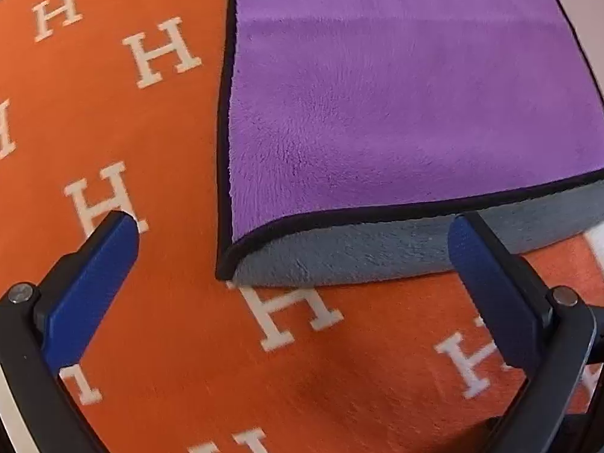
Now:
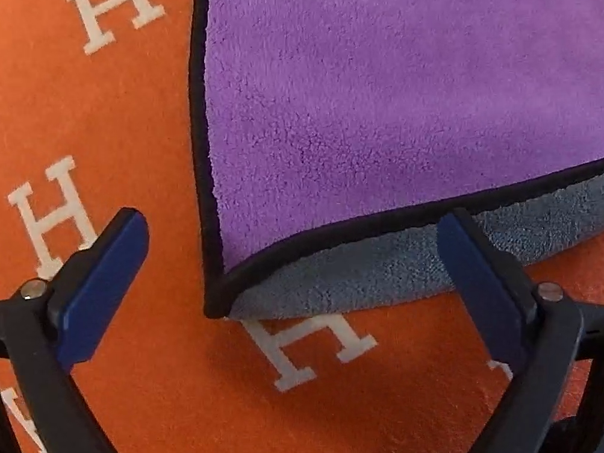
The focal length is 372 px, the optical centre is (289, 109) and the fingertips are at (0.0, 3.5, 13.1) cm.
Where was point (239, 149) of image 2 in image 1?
[251, 163]
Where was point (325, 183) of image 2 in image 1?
[308, 191]
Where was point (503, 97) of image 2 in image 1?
[452, 138]
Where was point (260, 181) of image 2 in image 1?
[263, 186]
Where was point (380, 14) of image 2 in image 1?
[360, 75]
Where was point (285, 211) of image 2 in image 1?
[279, 207]
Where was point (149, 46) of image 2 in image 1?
[188, 86]
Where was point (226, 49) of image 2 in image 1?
[246, 93]
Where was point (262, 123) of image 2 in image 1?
[268, 146]
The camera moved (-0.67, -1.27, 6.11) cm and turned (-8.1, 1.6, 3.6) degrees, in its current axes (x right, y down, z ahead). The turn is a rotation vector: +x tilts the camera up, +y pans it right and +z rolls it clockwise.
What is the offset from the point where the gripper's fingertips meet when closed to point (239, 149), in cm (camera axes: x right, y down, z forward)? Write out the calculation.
In image 1: (251, 163)
Lens distortion: small
With the camera's turn undone = (251, 163) rotated by (8.1, -1.6, -3.6) degrees = (243, 113)
Disparity in y = 113 − 149 = -36 px
Pixels from centre = 113 − 109 = 4 px
Depth = (focal length × move down − pixels from centre × move ahead) / disparity = (372 × (-1.27) − 4 × 6.11) / (-36) = (-472.44 − 24.44) / (-36) = -496.88 / (-36) = 13.8 cm
Right of the camera = (x − centre x) × depth / focal length = (239 − 289) × 13.8 / 372 = -1.9 cm
Down from the camera = (y − centre y) × depth / focal length = (149 − 109) × 13.8 / 372 = 1.5 cm
From the fingertips = (right, down, depth) − fingertips = (-1.9, 1.5, 13.8) − (0.0, 3.5, 13.1) = (-1.9, -2.0, 0.7) cm
If I closed now, would that point be between the fingertips? maybe
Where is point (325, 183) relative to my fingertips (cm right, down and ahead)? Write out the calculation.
In image 1: (308, 191)
Lens distortion: small
With the camera's turn undone = (308, 191) rotated by (8.1, -1.6, -3.6) degrees = (301, 136)
Disparity in y = 136 − 183 = -47 px
Pixels from centre = 136 − 109 = 27 px
Depth = (focal length × move down − pixels from centre × move ahead) / disparity = (372 × (-1.27) − 27 × 6.11) / (-47) = (-472.44 − 164.97) / (-47) = -637.41 / (-47) = 13.6 cm
Right of the camera = (x − centre x) × depth / focal length = (325 − 289) × 13.6 / 372 = 1.3 cm
Down from the camera = (y − centre y) × depth / focal length = (183 − 109) × 13.6 / 372 = 2.7 cm
From the fingertips = (right, down, depth) − fingertips = (1.3, 2.7, 13.6) − (0.0, 3.5, 13.1) = (1.3, -0.8, 0.5) cm
If I closed now, would that point be between the fingertips? maybe
